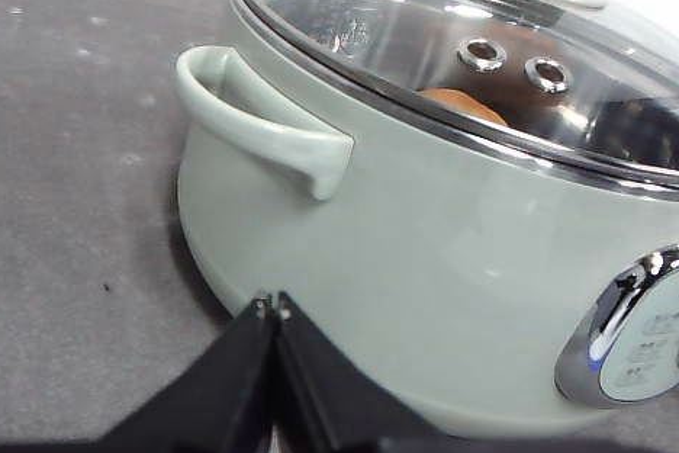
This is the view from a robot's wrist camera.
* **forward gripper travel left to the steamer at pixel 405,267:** 8.9 cm
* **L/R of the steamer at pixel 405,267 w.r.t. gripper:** right
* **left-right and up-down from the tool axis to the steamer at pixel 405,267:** 4.6 cm to the right and 3.7 cm down
